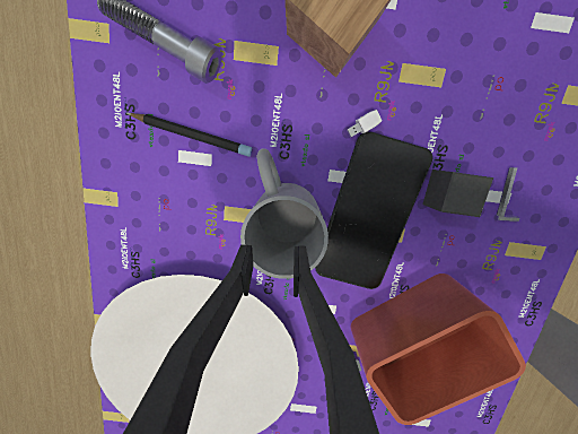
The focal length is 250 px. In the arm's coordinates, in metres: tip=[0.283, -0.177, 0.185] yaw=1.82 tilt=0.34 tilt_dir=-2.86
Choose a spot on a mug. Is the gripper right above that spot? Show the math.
Mug: pixel (282, 224)
Spot straight below the gripper: (282, 212)
Gap right in the picture: about 0.001 m
Gap up in the picture: about -0.014 m
Picture right, in the arm's axes = (cos(yaw), sin(yaw)) = (cos(1.82), sin(1.82)) = (-0.247, 0.969)
Picture up, in the arm's axes = (-sin(yaw), cos(yaw)) = (-0.969, -0.247)
Move = gap right * picture right + gap up * picture up = 0.001 * (-0.247, 0.969) + (-0.014) * (-0.969, -0.247) = (0.013, 0.004) m
Goal = tip + move = (0.283, -0.177) + (0.013, 0.004) = (0.296, -0.173) m
Length of the move = sqrt(0.013^2 + 0.004^2) = 0.014 m
Lined up (within 0.02 m)? 0.014 < 0.02, so yes
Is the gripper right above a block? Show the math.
Block: pixel (332, 27)
Spot straight below the gripper: (282, 212)
Gap right in the picture: about 0.036 m
Gap up in the picture: about 0.146 m
Picture right, in the arm's axes = (cos(yaw), sin(yaw)) = (cos(1.82), sin(1.82)) = (-0.247, 0.969)
Picture up, in the arm's axes = (-sin(yaw), cos(yaw)) = (-0.969, -0.247)
Move = gap right * picture right + gap up * picture up = 0.036 * (-0.247, 0.969) + 0.146 * (-0.969, -0.247) = (-0.150, -0.001) m
Goal = tip + move = (0.283, -0.177) + (-0.150, -0.001) = (0.133, -0.178) m
Length of the move = sqrt((-0.150)^2 + (-0.001)^2) = 0.150 m
Lined up (within 0.02 m)? 0.150 >= 0.02, so no
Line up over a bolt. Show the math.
Bolt: pixel (166, 38)
Spot straight below the gripper: (282, 212)
Gap right in the picture: about -0.097 m
Gap up in the picture: about 0.151 m
Picture right, in the arm's axes = (cos(yaw), sin(yaw)) = (cos(1.82), sin(1.82)) = (-0.247, 0.969)
Picture up, in the arm's axes = (-sin(yaw), cos(yaw)) = (-0.969, -0.247)
Move = gap right * picture right + gap up * picture up = -0.097 * (-0.247, 0.969) + 0.151 * (-0.969, -0.247) = (-0.122, -0.131) m
Goal = tip + move = (0.283, -0.177) + (-0.122, -0.131) = (0.161, -0.308) m
Length of the move = sqrt((-0.122)^2 + (-0.131)^2) = 0.179 m
Lined up before the move (within 0.02 m)? 0.179 >= 0.02, so no
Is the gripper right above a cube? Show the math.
Cube: pixel (457, 192)
Spot straight below the gripper: (282, 212)
Gap right in the picture: about 0.158 m
Gap up in the picture: about 0.030 m
Picture right, in the arm's axes = (cos(yaw), sin(yaw)) = (cos(1.82), sin(1.82)) = (-0.247, 0.969)
Picture up, in the arm's axes = (-sin(yaw), cos(yaw)) = (-0.969, -0.247)
Move = gap right * picture right + gap up * picture up = 0.158 * (-0.247, 0.969) + 0.030 * (-0.969, -0.247) = (-0.068, 0.146) m
Goal = tip + move = (0.283, -0.177) + (-0.068, 0.146) = (0.215, -0.031) m
Length of the move = sqrt((-0.068)^2 + 0.146^2) = 0.161 m
Lined up (within 0.02 m)? 0.161 >= 0.02, so no
